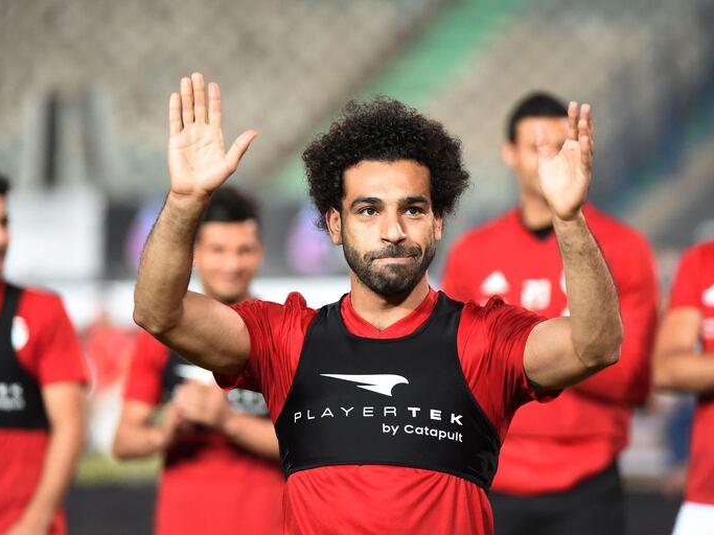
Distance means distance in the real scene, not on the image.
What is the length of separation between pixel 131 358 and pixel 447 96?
22.4 meters

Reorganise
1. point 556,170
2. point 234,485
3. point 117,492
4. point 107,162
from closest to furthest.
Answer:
point 556,170, point 234,485, point 117,492, point 107,162

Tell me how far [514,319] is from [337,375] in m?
0.50

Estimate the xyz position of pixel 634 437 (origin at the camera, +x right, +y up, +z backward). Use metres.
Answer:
(2.67, -1.64, -23.84)

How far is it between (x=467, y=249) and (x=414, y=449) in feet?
14.5

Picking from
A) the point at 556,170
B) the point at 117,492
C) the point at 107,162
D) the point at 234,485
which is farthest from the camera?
the point at 107,162

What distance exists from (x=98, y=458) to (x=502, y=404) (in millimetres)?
18510

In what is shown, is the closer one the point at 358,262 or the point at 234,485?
the point at 358,262

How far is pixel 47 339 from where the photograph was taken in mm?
10539

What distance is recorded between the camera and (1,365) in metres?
10.4

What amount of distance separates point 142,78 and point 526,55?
516 centimetres

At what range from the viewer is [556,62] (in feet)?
105

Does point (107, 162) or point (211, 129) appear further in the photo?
point (107, 162)

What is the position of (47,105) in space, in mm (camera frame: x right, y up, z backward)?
(-3543, 1862, -28349)

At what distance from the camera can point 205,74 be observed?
30.8 metres

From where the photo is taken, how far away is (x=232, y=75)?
103 ft

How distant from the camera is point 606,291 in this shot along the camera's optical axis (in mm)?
5942

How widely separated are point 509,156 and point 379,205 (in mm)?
4590

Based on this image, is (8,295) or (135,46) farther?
(135,46)

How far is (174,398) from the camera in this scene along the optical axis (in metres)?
10.0

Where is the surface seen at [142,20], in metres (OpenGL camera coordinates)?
(-2.63, 3.03, -30.37)

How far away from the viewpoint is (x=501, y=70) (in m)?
32.6

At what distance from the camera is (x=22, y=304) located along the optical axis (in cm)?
1065
